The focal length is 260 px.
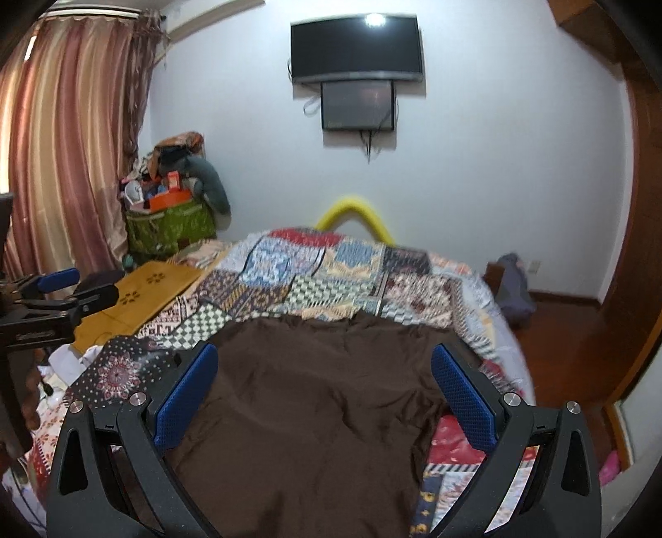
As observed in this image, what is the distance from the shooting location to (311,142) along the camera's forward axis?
4.491 feet

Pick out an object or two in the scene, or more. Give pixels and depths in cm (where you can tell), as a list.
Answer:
- dark television [356, 48]
- striped curtain [62, 145]
- patchwork quilt [331, 277]: 67.7 cm
- smaller screen [358, 106]: 113.5 cm

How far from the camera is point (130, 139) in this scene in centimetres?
138.3

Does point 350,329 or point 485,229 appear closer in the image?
point 350,329

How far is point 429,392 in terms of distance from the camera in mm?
270

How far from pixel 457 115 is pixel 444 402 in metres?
1.44

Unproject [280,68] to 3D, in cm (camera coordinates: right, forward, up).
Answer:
(-25.7, 117.8, 126.3)

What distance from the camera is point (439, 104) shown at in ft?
3.51

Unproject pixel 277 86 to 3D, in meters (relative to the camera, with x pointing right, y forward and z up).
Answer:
(-0.277, 1.243, 1.151)

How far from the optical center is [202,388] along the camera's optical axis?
91 millimetres

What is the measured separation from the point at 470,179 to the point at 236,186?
1.48m

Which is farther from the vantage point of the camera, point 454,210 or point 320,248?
point 454,210

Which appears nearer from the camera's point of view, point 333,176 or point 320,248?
point 320,248

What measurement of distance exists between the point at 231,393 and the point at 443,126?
149.5 centimetres

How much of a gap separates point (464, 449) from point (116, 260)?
194.8 cm

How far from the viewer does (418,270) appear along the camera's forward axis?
67.3cm

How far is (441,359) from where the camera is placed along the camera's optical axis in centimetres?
10.4

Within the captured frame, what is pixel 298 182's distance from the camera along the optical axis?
1.50m
